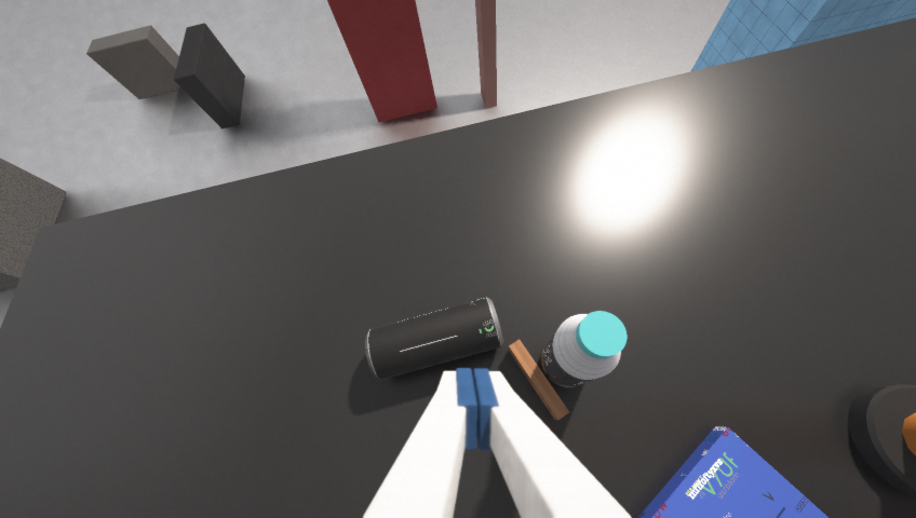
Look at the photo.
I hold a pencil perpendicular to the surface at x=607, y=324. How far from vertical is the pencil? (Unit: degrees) 0 deg
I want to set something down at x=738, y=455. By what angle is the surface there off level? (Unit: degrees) 0 deg
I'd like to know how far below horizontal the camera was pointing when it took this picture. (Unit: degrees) 65 deg
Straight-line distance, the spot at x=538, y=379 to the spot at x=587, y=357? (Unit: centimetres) 10 cm
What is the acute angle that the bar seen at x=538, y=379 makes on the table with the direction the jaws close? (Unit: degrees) 58 deg
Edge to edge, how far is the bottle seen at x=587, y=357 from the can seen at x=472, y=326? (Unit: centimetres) 4 cm
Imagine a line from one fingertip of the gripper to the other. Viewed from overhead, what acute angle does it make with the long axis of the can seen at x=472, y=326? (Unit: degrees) 14 deg
